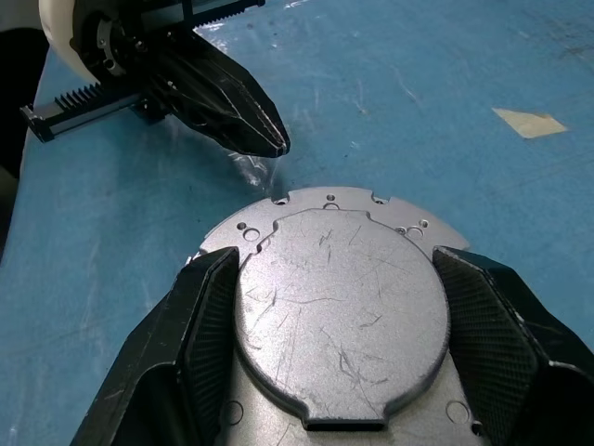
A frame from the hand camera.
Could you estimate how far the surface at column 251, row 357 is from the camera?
Estimated at 3.1 inches.
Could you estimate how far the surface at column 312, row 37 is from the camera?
Estimated at 11.1 inches.
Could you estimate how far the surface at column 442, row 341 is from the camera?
Estimated at 3.1 inches.
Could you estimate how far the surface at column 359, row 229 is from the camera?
Estimated at 4.0 inches.
